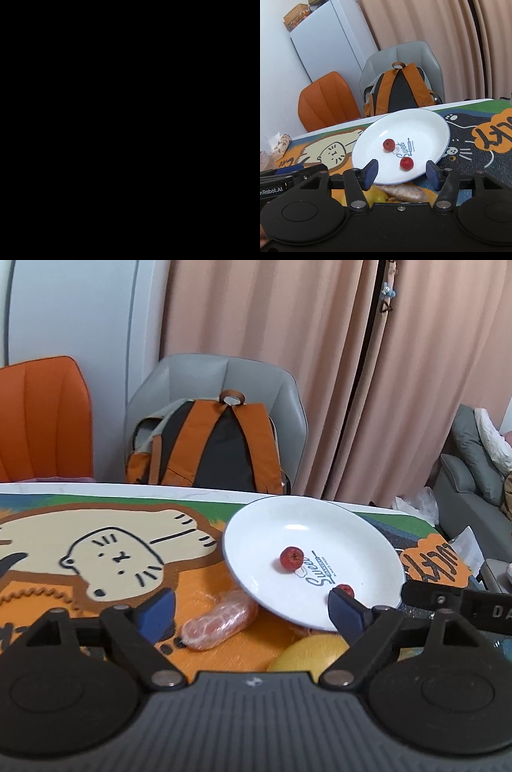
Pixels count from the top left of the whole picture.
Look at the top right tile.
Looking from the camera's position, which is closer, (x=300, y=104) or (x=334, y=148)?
(x=334, y=148)

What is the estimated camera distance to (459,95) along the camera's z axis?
54.59 inches

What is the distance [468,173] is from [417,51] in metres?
0.640

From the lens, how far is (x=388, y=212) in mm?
53

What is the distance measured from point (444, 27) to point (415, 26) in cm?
27.2

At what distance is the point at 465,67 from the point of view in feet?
3.954

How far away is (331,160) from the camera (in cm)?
38.3

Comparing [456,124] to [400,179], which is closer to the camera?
[400,179]

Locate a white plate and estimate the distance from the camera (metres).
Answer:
[428, 124], 0.309 metres

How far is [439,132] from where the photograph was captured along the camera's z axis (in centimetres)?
27.3

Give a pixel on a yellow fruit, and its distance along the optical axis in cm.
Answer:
(376,195), 18.7 cm

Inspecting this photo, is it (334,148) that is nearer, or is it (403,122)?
(403,122)

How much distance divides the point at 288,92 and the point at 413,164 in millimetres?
1107

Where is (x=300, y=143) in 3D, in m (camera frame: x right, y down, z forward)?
(-0.387, 0.078, 0.570)

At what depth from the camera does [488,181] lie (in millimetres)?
68

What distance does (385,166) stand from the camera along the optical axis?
0.287 meters

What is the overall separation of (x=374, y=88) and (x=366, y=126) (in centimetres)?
36.0

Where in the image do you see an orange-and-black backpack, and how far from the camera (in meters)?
(399, 89), 0.648 meters

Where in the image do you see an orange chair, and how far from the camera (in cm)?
[327, 101], 105.4 cm

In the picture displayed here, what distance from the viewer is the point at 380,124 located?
363mm

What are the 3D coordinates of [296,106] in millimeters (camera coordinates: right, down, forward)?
(-721, -156, 988)
